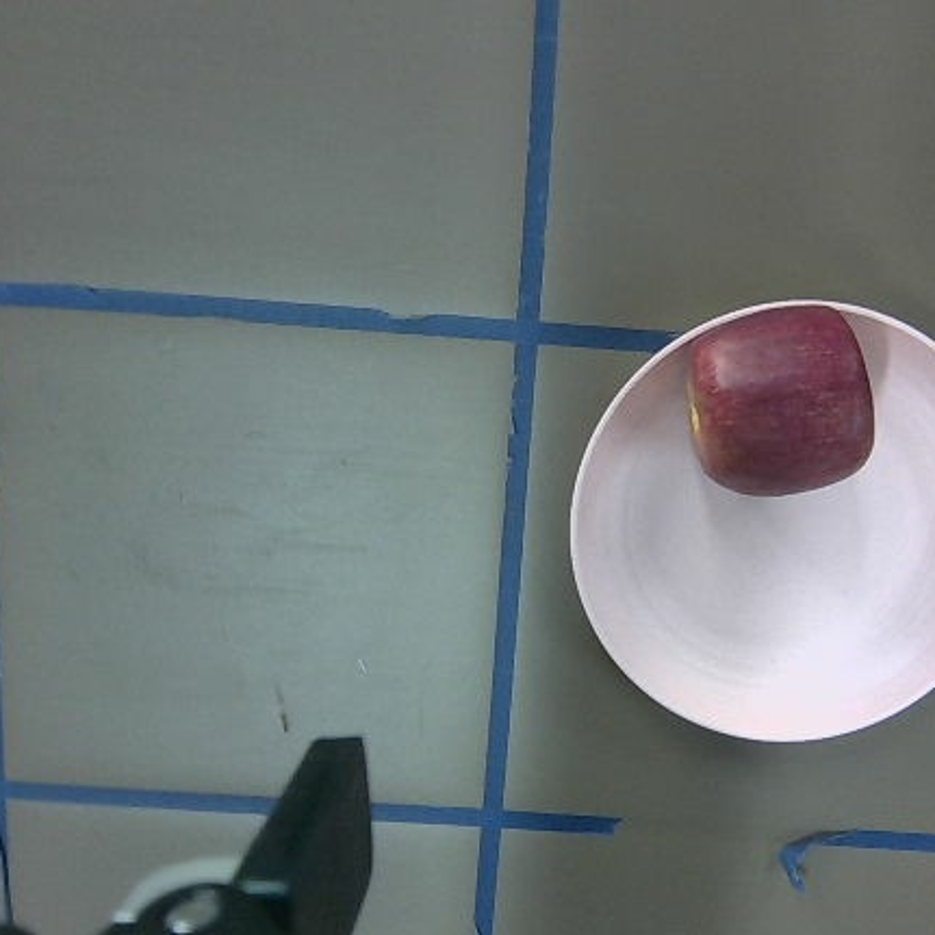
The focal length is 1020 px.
[INFO] the bowl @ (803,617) along-axis offset from fingertips (mm): 310
[INFO] the bowl side-to-side offset from the jaws (mm; count right as positive): 78
